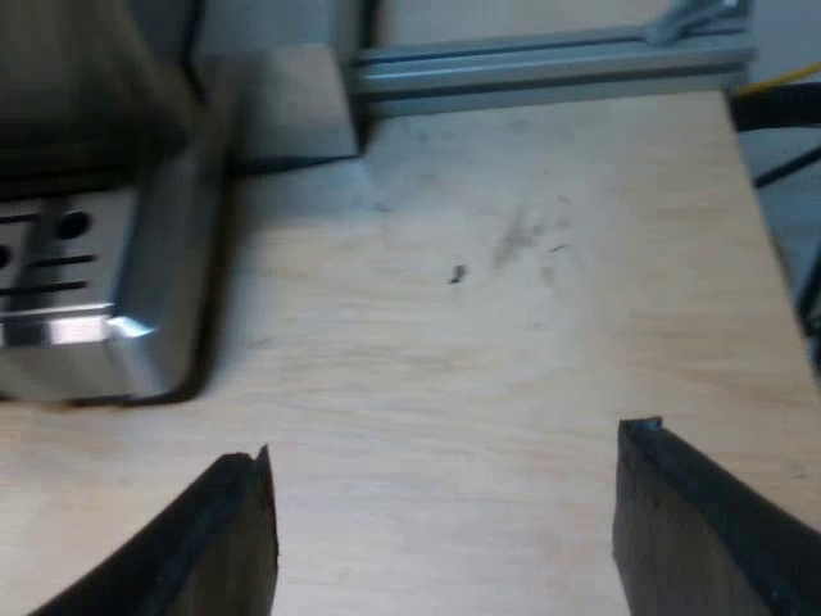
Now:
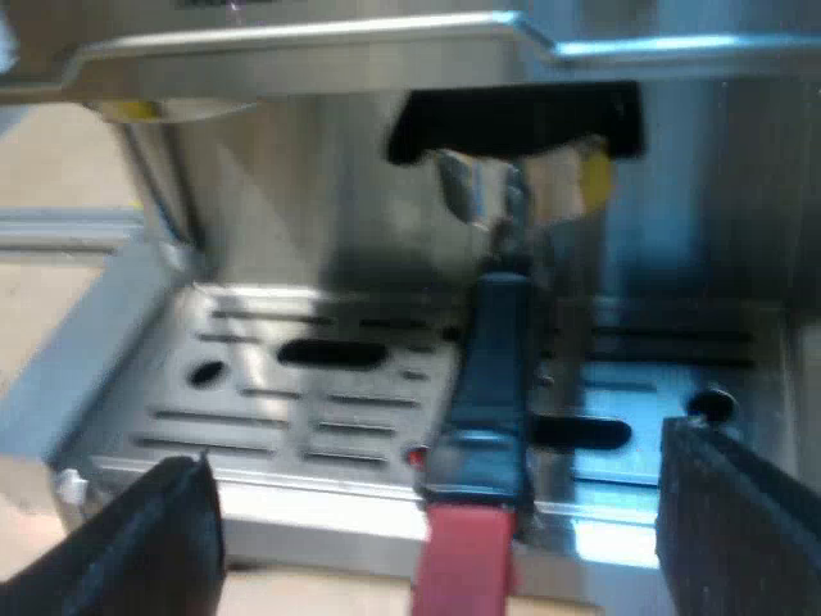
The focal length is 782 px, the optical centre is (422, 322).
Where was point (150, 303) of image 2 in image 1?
out of view
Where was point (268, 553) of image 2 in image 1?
out of view
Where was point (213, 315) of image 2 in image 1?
out of view
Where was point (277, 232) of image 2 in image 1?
out of view
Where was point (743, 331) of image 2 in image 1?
[126, 155]
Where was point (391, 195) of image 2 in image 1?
out of view
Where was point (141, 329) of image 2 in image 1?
out of view
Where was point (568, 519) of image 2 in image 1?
out of view
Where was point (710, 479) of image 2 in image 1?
on the gripper
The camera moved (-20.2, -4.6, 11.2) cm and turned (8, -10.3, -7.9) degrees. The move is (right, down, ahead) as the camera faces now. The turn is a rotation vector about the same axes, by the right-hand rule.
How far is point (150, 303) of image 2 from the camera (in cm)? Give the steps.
In image 1: out of view, so can't triangulate
Depth ≈ 41.7 cm
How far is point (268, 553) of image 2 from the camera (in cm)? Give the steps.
In image 1: out of view, so can't triangulate
Depth ≈ 32.3 cm
